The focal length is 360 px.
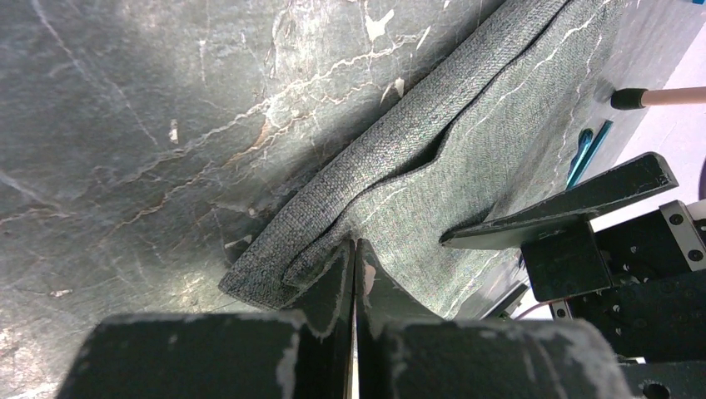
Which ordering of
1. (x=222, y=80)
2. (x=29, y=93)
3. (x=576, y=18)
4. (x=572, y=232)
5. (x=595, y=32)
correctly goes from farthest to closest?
(x=572, y=232) > (x=595, y=32) > (x=576, y=18) > (x=222, y=80) > (x=29, y=93)

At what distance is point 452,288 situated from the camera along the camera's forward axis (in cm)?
28.5

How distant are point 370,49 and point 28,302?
0.106 m

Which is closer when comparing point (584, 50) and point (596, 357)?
point (596, 357)

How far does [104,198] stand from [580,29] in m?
0.204

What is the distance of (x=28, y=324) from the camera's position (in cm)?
8.2

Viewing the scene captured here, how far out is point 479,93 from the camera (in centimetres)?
14.4

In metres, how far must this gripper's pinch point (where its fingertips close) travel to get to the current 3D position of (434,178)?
0.050

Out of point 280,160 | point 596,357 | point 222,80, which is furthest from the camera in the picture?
point 280,160

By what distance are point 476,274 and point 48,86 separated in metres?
0.309

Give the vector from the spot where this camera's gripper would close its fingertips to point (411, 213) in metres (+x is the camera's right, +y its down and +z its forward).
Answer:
(0.027, -0.013, 0.024)

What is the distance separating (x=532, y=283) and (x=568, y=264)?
27mm

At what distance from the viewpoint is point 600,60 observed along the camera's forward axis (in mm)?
226

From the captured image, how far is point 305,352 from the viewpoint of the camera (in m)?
0.039

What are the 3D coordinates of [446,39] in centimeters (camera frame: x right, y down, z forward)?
(3.2, -5.8, 12.9)

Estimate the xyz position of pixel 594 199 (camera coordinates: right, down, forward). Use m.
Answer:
(0.131, -0.001, 0.199)

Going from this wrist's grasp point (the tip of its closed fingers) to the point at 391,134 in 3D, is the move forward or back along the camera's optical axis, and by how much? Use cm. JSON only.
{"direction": "back", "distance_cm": 2.4}

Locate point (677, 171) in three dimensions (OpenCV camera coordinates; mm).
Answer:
(492, -45, 550)

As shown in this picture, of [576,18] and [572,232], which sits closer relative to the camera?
[576,18]

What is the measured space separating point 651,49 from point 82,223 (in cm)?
46.1

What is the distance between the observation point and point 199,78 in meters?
0.079

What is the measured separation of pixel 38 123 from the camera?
64 mm

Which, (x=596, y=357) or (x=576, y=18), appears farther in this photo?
(x=576, y=18)

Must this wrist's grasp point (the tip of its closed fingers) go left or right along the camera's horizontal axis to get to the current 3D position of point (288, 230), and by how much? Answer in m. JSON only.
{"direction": "left", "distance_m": 0.021}

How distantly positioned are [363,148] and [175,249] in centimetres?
6.5

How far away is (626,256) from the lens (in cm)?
21.0

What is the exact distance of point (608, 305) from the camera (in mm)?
207
